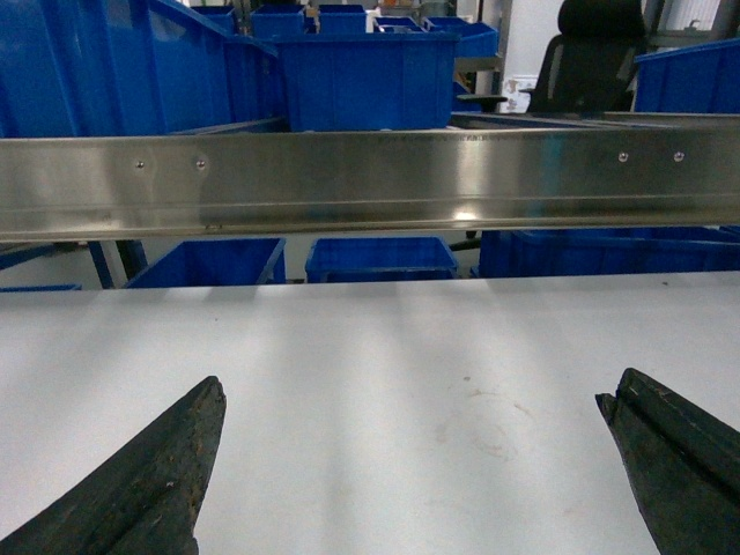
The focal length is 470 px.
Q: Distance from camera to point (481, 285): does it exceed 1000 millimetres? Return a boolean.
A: false
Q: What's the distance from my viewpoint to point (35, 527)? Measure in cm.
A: 6.2 centimetres
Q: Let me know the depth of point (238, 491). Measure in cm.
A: 31.3 centimetres
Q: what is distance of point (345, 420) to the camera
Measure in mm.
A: 368 millimetres
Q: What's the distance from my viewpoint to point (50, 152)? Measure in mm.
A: 425 millimetres
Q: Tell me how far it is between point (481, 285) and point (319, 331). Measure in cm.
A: 20.1 centimetres
